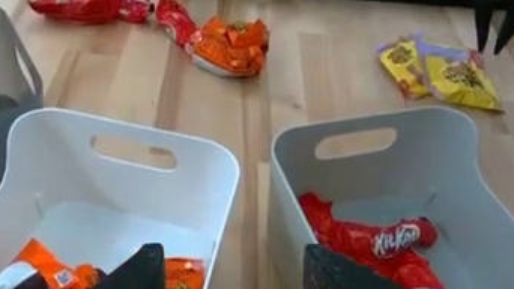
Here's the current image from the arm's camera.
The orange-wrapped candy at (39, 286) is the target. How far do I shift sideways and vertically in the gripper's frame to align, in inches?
Left: 3.7 inches / down: 3.5 inches.
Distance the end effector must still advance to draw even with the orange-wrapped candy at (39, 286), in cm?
Approx. 13.2 centimeters.
